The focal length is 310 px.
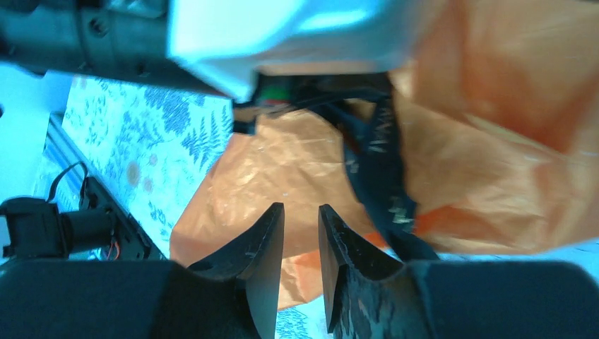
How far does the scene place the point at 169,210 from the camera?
15.99 inches

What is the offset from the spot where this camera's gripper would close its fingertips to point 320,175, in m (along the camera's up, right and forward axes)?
(0.016, 0.014, 0.075)

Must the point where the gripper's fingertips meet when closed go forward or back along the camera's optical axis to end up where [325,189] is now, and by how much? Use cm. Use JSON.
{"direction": "forward", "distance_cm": 7.3}

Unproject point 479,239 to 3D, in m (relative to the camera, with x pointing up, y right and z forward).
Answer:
(-0.041, 0.109, 0.187)

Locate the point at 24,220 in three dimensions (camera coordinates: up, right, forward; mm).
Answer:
(-58, -338, 367)

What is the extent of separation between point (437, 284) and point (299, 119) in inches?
8.17

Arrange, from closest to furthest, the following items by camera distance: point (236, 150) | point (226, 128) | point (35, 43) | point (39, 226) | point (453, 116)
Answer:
point (35, 43) < point (453, 116) < point (236, 150) < point (226, 128) < point (39, 226)

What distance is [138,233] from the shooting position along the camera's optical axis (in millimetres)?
442

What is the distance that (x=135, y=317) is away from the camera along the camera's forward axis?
0.030 meters

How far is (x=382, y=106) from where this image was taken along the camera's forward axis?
194 mm

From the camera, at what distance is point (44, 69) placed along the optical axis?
122mm

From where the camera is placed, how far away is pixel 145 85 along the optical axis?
132 millimetres

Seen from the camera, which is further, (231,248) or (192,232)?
(192,232)

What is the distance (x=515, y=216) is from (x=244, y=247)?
0.534 ft

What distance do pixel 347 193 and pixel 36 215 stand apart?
40.3 cm

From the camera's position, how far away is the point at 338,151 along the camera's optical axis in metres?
0.218

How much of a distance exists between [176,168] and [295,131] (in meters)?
0.229

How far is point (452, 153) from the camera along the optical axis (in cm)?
17.6

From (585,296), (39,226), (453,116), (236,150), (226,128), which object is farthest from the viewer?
(39,226)

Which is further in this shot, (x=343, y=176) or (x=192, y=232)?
(x=192, y=232)

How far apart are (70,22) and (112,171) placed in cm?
43.6

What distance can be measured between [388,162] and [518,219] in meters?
0.080

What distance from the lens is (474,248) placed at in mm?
191

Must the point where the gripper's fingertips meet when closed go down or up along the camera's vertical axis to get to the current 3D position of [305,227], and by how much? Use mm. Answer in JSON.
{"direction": "down", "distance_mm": 22}

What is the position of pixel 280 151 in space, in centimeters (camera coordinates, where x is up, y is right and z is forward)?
(1.7, -1.8, 24.2)

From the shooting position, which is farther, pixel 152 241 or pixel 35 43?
pixel 152 241

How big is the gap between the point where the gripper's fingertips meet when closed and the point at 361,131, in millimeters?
77
